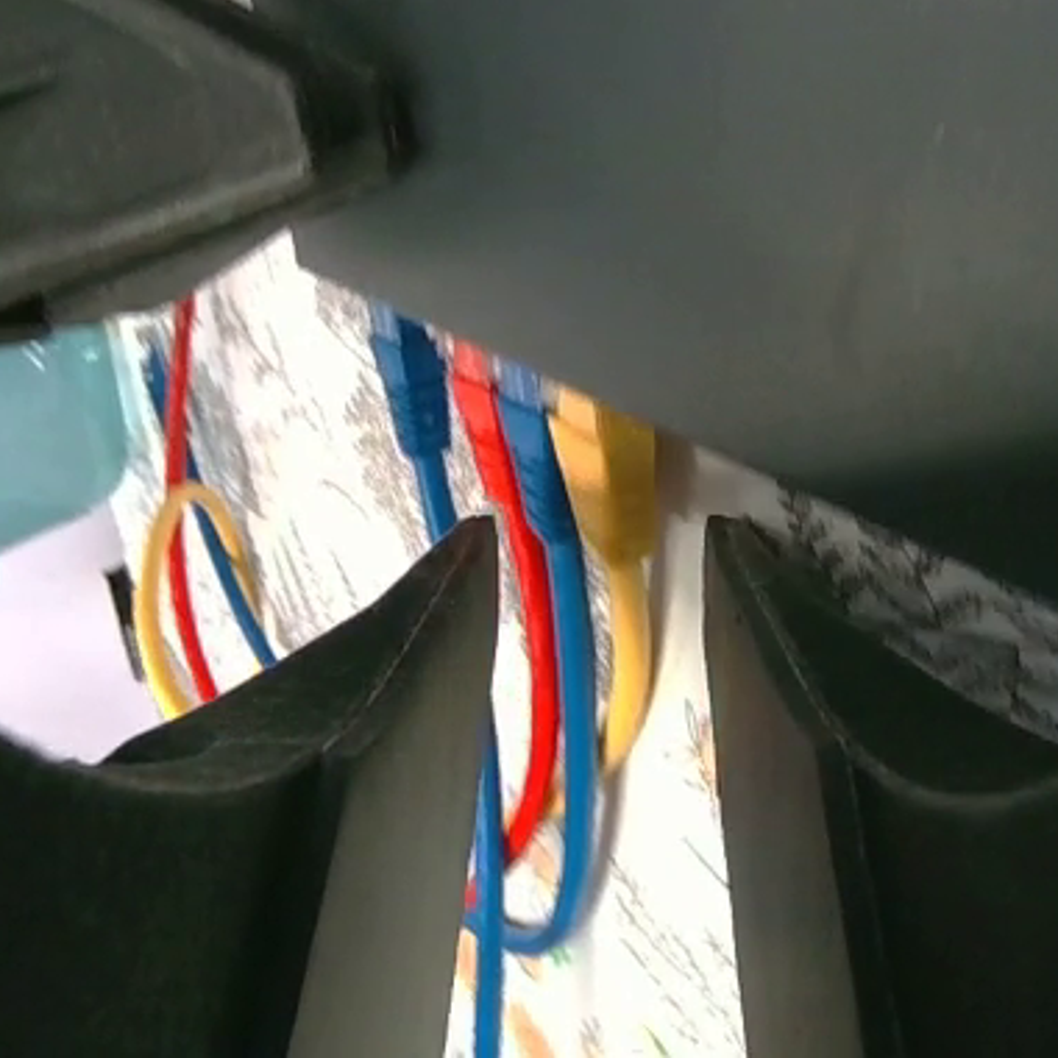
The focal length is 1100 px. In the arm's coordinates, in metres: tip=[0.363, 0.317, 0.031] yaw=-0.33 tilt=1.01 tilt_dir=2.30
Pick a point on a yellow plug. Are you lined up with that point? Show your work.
Yellow plug: pixel (605, 452)
Where the gripper would land if lowered straight down: (614, 537)
Offset right in the picture ≈ 0.001 m
Offset up in the picture ≈ 0.014 m
Picture right, in the arm's axes = (cos(yaw), sin(yaw)) = (cos(-0.33), sin(-0.33)) = (0.946, -0.324)
Picture up, in the arm's axes = (-sin(yaw), cos(yaw)) = (0.324, 0.946)
Move = offset right * picture right + offset up * picture up = 0.001 * (0.946, -0.324) + 0.014 * (0.324, 0.946) = (0.005, 0.013) m
New position = tip + move = (0.363, 0.317) + (0.005, 0.013) = (0.368, 0.330) m
Length of the move = sqrt(0.005^2 + 0.013^2) = 0.014 m
Lined up (within 0.02 m)? 0.014 < 0.02, so yes
